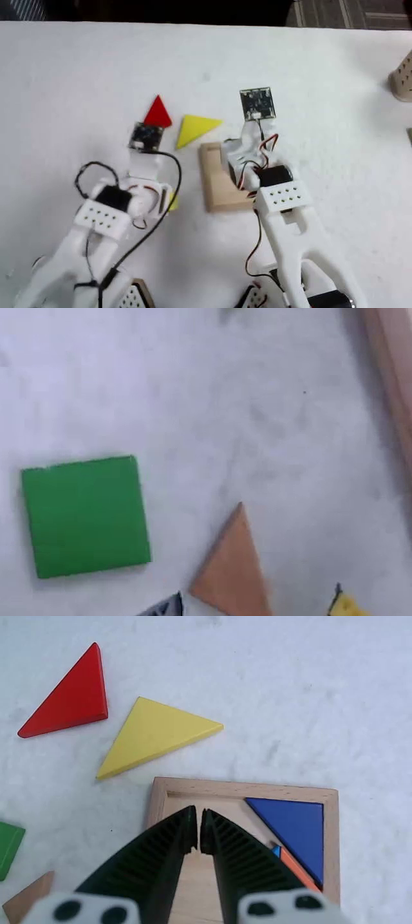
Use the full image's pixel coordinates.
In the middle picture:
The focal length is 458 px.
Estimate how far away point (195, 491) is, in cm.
14.9
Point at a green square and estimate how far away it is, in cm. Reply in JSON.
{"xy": [85, 516], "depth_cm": 14.0}
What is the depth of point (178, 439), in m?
0.148
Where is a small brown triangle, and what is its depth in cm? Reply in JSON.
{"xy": [235, 576], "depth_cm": 14.8}
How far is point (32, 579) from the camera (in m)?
0.148
